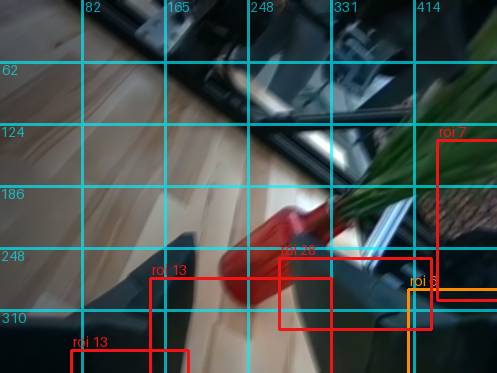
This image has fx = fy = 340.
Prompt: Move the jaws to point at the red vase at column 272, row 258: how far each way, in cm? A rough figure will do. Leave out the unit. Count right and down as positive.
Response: (4, 10)

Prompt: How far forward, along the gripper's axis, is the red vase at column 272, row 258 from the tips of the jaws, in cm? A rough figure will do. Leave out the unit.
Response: 16

